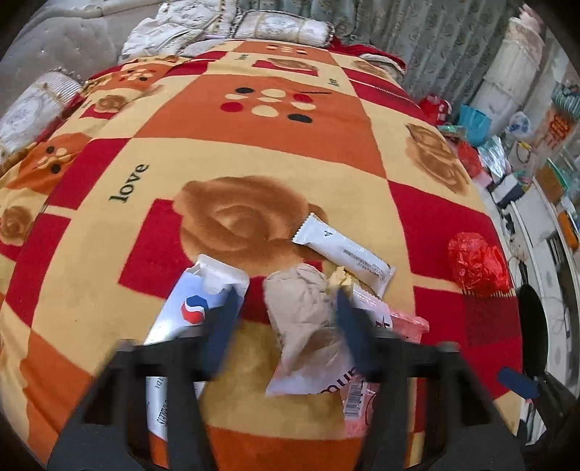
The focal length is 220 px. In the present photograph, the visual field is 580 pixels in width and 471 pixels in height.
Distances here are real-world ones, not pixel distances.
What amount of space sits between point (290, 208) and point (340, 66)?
2.031ft

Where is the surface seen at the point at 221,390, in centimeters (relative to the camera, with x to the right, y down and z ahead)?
(-4.2, 9.8, 11.4)

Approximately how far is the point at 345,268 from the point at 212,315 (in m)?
0.11

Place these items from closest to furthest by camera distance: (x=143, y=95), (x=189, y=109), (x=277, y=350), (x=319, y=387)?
(x=319, y=387)
(x=277, y=350)
(x=189, y=109)
(x=143, y=95)

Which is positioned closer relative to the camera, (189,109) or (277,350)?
(277,350)

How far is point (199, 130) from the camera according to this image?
243mm

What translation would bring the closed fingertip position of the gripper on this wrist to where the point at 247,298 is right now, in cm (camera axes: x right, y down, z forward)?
(-2.7, 0.8, 2.1)

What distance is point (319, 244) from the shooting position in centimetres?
17.1

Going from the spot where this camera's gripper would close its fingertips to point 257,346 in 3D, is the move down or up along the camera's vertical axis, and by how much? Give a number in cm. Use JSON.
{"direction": "down", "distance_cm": 3.8}

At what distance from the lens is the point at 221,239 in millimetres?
172

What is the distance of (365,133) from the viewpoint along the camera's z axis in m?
0.30

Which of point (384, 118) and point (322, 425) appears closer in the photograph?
point (322, 425)

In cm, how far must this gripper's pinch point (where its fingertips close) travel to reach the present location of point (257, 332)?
3.7

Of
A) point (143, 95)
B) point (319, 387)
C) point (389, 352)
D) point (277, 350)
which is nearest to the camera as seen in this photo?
point (389, 352)

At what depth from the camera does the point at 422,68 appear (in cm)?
130.0

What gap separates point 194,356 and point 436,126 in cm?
236.4

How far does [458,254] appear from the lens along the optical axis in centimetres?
17.1

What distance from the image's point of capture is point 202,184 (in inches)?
7.80

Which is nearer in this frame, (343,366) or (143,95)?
(343,366)

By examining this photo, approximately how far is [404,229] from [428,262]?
0.04m

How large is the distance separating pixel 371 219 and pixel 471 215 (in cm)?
20.0

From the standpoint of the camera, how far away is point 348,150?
0.856 feet

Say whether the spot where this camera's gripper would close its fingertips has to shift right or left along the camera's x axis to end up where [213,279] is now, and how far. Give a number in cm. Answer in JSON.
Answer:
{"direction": "left", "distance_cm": 4.8}

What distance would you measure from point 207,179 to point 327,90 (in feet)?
1.08

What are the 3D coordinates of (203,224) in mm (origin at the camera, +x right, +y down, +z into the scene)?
(-69, -11, 177)

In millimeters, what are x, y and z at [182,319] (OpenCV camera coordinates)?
(-63, 50, 118)

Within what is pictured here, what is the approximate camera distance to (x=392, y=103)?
0.41 m
